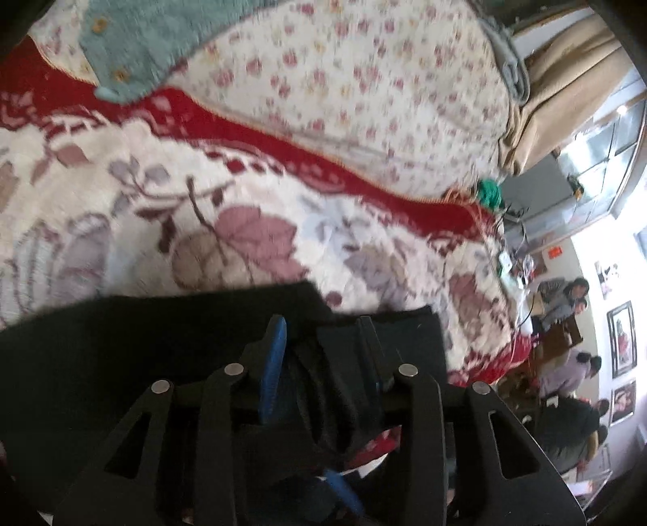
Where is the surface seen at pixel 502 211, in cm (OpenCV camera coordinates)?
(68.3, -19.9, 74.1)

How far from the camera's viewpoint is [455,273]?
1.861ft

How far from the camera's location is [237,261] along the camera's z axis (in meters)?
0.208

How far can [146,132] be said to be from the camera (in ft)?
0.611

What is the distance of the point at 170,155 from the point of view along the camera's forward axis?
21.1 centimetres

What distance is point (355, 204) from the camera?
0.394 meters

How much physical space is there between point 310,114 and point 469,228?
1.666ft

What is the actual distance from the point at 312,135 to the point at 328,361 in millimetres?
384

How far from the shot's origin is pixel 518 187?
0.759 m

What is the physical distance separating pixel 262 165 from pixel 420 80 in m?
0.437

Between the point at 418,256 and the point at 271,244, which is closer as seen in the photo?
the point at 271,244

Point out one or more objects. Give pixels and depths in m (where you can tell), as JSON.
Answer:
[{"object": "plush red-and-cream floral blanket", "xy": [243, 227], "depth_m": 0.230}, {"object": "black pants", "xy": [121, 356]}]

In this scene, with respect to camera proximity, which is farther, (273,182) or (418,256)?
(418,256)

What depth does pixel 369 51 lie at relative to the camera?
34.0 cm

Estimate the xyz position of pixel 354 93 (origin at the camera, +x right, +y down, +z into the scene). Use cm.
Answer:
(6.4, -31.9, 38.5)

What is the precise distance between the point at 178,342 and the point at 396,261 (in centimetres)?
34.0

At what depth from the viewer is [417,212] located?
61.1cm

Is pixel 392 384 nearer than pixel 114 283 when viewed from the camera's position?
Yes
